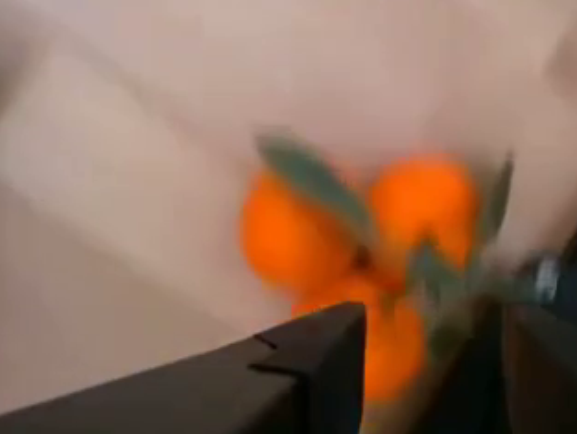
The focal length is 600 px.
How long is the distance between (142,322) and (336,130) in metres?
0.092

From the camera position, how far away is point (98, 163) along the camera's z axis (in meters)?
0.198

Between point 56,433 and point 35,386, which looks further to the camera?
point 35,386

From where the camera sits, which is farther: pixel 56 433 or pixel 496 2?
pixel 496 2

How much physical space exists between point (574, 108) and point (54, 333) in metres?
0.202

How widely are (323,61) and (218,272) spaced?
0.080 metres

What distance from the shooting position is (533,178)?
0.720 ft

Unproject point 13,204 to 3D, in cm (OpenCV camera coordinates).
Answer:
(-8.2, -0.4, 19.7)

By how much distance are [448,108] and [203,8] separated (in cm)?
9.0

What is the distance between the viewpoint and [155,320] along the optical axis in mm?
208

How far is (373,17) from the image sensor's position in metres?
0.204

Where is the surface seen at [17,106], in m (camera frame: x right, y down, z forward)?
(-0.080, -0.033, 0.193)

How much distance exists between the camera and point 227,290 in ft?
0.688

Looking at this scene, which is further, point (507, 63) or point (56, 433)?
point (507, 63)

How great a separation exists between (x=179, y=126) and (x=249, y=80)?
0.089 ft

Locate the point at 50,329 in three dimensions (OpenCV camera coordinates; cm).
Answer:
(-7.4, 3.6, 20.3)

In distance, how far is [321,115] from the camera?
8.11 inches

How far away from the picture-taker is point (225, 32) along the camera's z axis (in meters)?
0.198

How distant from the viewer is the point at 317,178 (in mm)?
186

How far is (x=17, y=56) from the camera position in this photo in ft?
0.628

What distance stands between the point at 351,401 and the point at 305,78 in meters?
0.138
